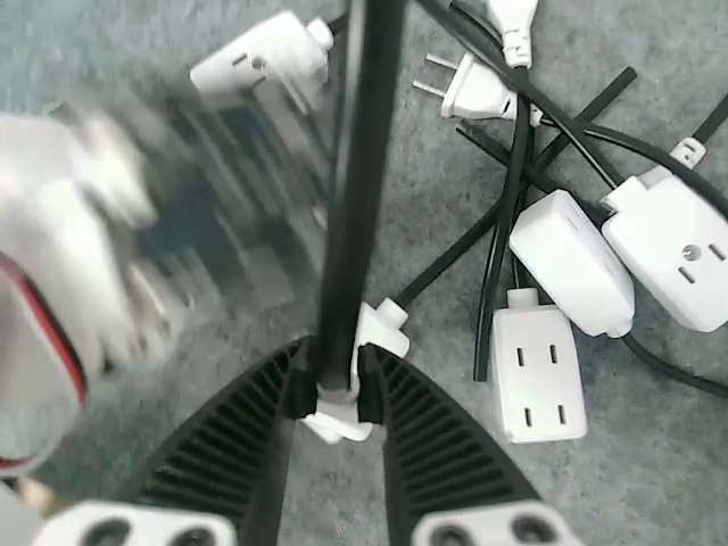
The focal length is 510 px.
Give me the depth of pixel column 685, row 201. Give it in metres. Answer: 0.173 m
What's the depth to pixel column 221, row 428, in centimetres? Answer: 9.5 cm
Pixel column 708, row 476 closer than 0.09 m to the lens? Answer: No
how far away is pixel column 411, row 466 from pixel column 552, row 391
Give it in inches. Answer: 4.5 in
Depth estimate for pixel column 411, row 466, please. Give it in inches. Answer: 3.5 in
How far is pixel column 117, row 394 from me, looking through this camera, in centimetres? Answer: 22.0 cm
